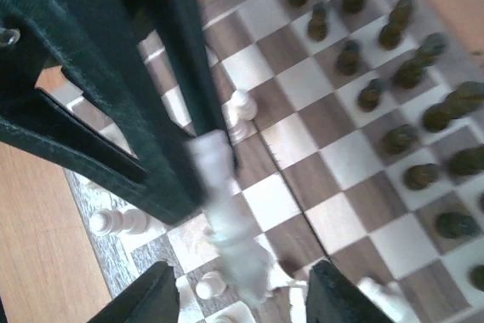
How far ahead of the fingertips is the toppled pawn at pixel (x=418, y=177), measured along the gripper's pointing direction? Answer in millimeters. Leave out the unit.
97
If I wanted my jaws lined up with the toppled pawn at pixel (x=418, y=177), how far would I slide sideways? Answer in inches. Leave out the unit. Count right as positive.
3.9
